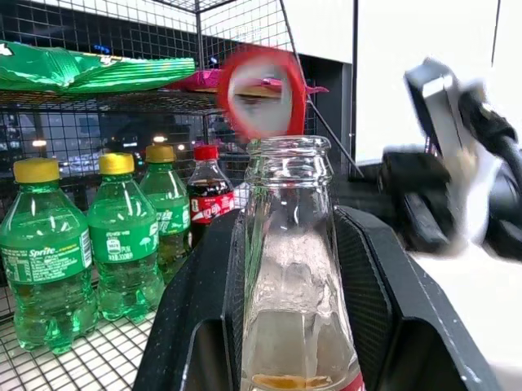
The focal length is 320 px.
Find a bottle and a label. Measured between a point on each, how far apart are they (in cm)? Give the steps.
Bottle: at (122, 215), depth ~ 29.6 cm
Label: at (38, 265), depth ~ 25.1 cm
Gap in the image plane ~ 6.0 cm
Depth gap = 29.6 - 25.1 = 4.5 cm
Straight-line distance = sqrt(gap in the image plane**2 + depth gap**2) = sqrt(6.0**2 + 4.5**2) = 7.5 cm
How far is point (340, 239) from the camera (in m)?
0.101
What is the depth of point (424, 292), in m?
0.063
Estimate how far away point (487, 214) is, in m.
0.153
